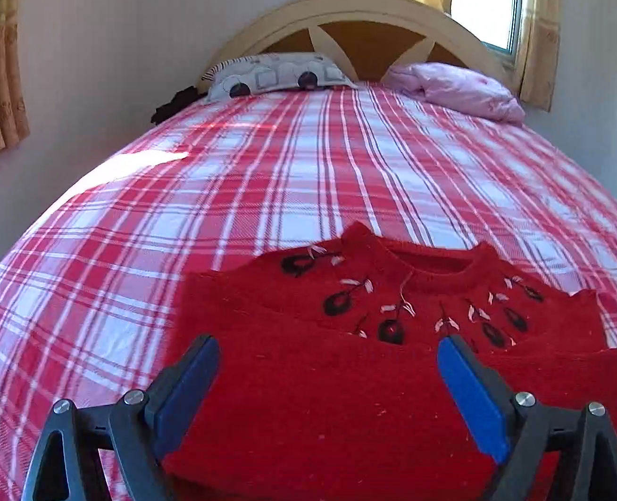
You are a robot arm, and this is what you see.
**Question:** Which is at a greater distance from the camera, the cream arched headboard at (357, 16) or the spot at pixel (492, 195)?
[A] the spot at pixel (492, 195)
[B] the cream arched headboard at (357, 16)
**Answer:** B

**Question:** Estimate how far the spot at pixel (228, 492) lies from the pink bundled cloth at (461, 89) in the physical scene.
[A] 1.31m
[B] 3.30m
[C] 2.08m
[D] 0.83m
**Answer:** A

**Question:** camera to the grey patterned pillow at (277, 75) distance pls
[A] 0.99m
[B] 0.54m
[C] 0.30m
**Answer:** A

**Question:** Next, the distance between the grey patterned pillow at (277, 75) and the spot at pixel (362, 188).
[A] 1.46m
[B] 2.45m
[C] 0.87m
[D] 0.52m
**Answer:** C

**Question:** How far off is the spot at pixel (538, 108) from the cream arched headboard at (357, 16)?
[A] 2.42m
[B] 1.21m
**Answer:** B

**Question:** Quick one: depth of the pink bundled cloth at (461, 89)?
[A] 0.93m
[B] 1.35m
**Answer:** A

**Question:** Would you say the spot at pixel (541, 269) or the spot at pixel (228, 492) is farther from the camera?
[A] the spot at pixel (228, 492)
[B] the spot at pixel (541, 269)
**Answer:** B

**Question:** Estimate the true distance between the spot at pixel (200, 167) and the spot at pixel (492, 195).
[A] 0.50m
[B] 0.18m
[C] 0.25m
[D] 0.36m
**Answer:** A

